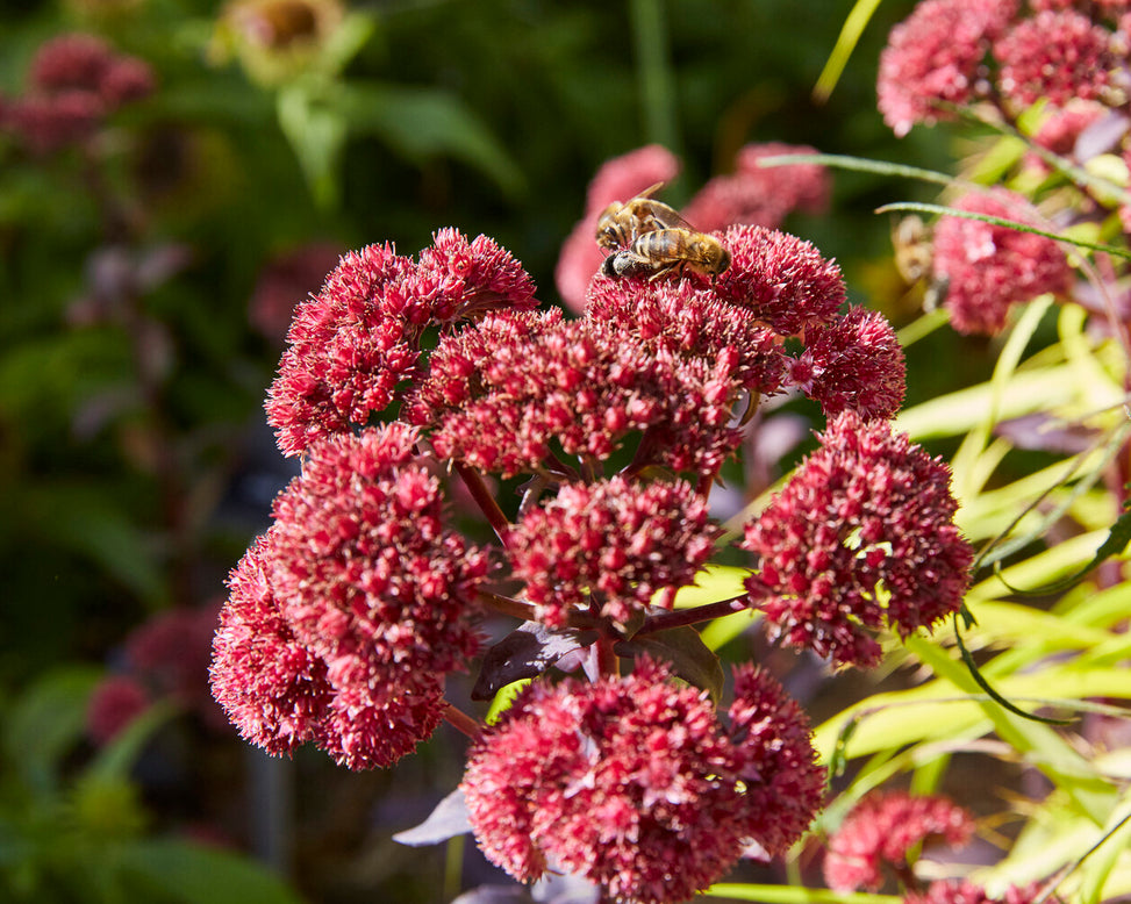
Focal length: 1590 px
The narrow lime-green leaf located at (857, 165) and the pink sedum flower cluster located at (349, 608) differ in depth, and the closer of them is the pink sedum flower cluster.
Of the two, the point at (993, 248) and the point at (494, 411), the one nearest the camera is the point at (494, 411).
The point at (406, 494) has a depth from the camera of 14.7 cm.
